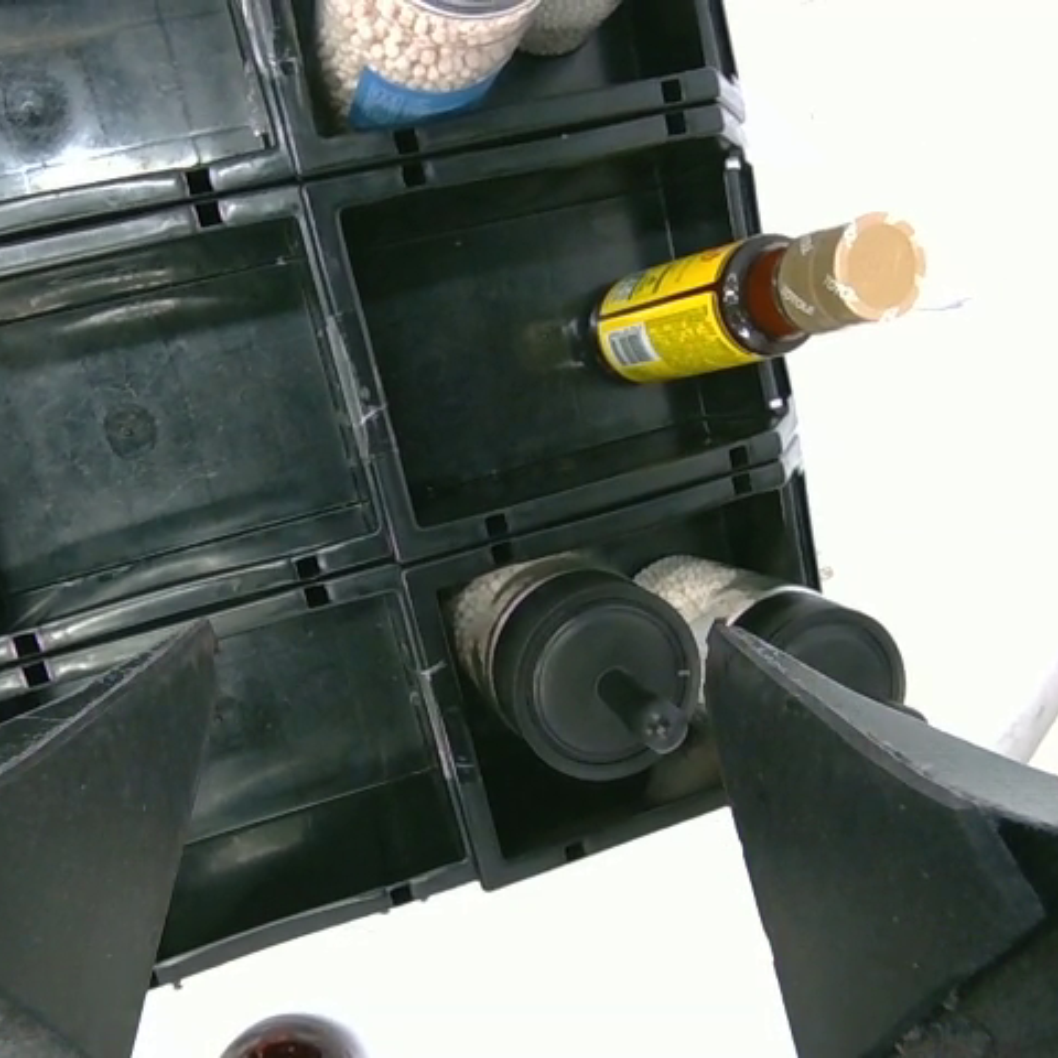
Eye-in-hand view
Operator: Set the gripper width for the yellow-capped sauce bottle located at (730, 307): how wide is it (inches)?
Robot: Looks like 1.4 in.
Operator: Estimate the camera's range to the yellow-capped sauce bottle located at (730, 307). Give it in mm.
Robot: About 258 mm from the camera.
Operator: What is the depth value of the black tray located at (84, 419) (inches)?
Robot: Its depth is about 13.0 in.
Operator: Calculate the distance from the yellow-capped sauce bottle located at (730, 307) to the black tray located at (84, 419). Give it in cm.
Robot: That's roughly 23.8 cm.
